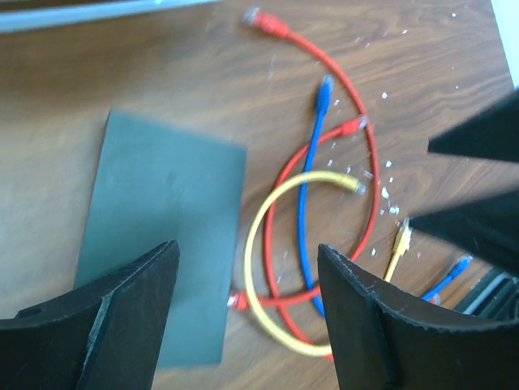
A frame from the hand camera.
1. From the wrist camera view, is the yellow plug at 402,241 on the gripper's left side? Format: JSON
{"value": false}
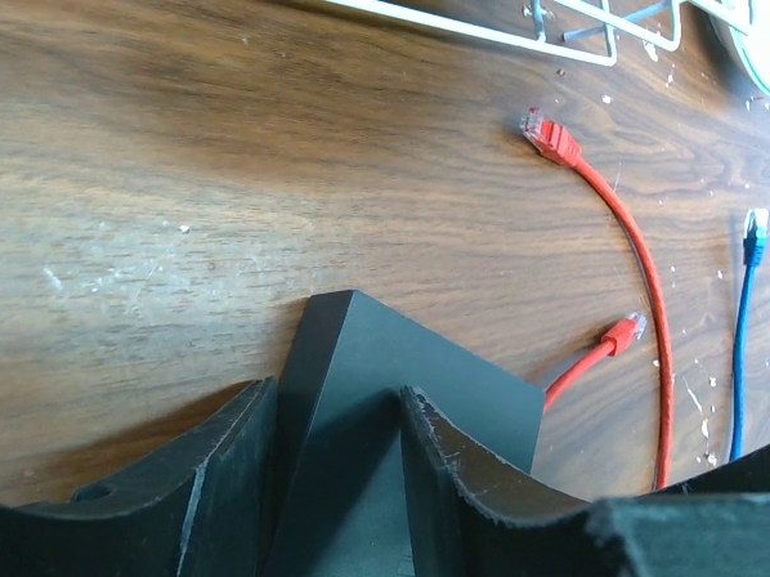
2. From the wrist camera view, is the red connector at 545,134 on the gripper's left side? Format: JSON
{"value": false}
